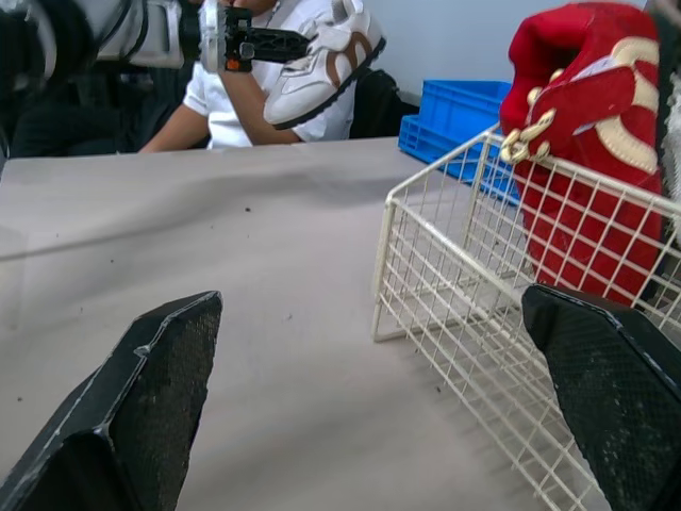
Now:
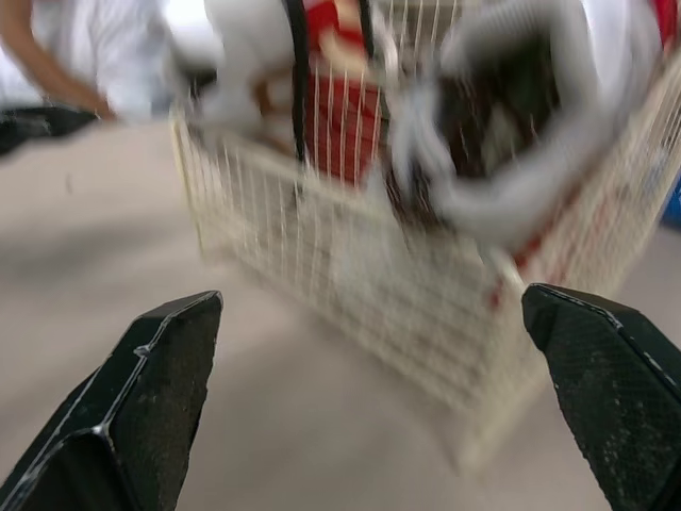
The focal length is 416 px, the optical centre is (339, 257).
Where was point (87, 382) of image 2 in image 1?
on the gripper
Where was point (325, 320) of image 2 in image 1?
[515, 477]
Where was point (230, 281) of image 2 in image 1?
[401, 379]
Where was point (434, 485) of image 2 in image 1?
out of view
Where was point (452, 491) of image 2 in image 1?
out of view
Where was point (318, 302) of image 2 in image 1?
[508, 446]
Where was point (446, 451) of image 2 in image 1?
out of view
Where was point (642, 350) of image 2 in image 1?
on the gripper
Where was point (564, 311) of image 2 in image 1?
on the gripper
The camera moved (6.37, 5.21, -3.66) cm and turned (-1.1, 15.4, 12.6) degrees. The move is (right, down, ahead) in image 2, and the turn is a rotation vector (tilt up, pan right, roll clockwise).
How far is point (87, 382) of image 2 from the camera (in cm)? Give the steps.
Same point in image 1: it moves with the camera, so can't triangulate
Depth ~ 6.1 cm
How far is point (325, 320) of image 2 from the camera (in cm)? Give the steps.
Same point in image 1: (515, 477)
Lens distortion: small
Corrected for the turn = (515, 477) rotated by (1.1, -15.4, -12.6) degrees = (432, 421)
Parallax in x = 432 - 325 = 107 px
Pixels from centre = 432 - 339 = 93 px
Depth = (focal length * move right - pixels from centre * move ahead) / parallax = (416 * 6.37 - 93 * (-3.66)) / 107 = (2649.92 - (-340.38)) / 107 = 2990.3 / 107 = 27.9 cm
